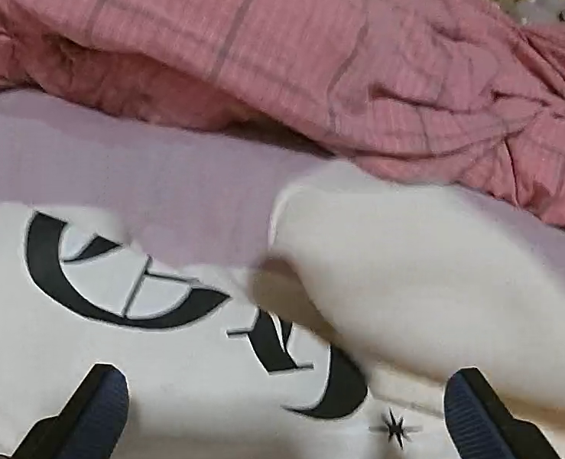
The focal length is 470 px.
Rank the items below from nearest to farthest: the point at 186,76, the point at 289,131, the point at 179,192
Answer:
1. the point at 179,192
2. the point at 186,76
3. the point at 289,131

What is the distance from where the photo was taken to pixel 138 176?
33.0cm

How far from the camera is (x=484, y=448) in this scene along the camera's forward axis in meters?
0.086

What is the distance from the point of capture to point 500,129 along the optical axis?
1.564 feet

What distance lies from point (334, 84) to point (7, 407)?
362 mm

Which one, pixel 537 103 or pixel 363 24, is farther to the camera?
pixel 537 103

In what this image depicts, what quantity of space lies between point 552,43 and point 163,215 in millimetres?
650

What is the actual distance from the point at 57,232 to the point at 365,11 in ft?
1.222

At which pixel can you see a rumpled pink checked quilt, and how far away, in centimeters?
(285, 40), 37.7 centimeters

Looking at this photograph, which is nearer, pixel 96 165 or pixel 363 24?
pixel 96 165

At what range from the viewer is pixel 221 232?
0.971 feet

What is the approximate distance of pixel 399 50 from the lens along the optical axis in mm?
438

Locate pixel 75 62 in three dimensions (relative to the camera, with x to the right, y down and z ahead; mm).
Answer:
(-197, -160, 397)

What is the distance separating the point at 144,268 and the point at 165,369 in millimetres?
43

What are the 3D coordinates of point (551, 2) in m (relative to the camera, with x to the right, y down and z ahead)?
(0.573, -0.489, 0.800)

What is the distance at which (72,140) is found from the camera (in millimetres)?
353

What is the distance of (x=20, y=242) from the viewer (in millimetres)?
165

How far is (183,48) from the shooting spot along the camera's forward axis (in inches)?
13.88
